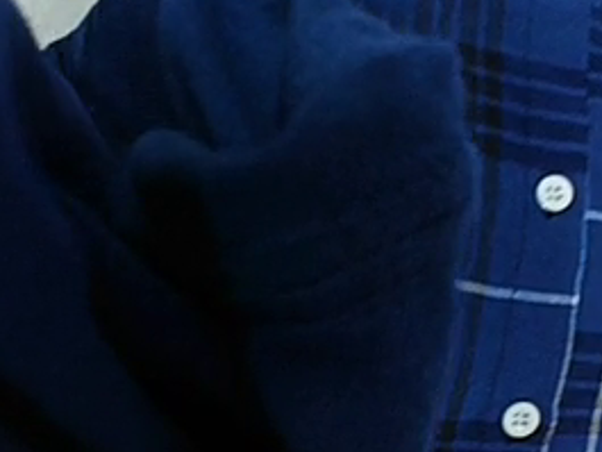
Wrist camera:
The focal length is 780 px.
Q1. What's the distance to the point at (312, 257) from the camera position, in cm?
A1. approx. 8.3 cm

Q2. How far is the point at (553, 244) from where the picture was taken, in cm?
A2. approx. 25.4 cm

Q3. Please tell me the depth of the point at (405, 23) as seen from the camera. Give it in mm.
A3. approx. 253 mm

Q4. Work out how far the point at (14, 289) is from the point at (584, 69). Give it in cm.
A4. approx. 23.5 cm

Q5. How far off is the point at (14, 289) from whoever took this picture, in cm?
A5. approx. 8.4 cm

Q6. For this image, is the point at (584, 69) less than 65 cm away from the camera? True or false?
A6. true

